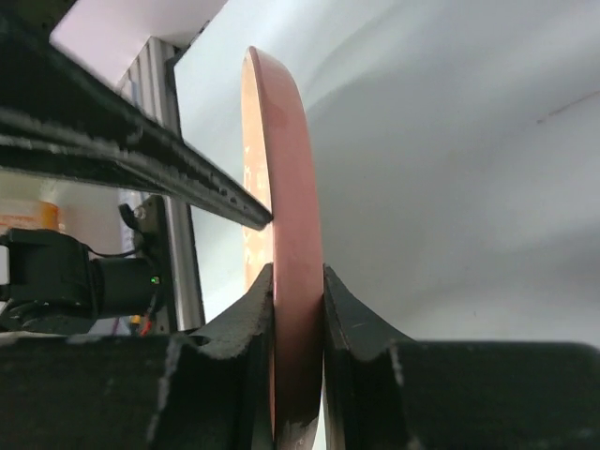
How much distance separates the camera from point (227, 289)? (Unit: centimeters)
about 32.9 centimetres
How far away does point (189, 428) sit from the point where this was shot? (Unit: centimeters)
about 3.7 centimetres
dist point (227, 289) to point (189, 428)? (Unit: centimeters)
about 29.9 centimetres
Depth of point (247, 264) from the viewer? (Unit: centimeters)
about 29.2 centimetres
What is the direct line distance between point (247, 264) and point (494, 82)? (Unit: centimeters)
about 20.6 centimetres
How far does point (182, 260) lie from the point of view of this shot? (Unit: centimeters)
about 37.8 centimetres
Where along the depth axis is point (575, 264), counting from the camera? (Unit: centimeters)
about 15.5 centimetres
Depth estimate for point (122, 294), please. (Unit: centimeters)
about 36.1 centimetres
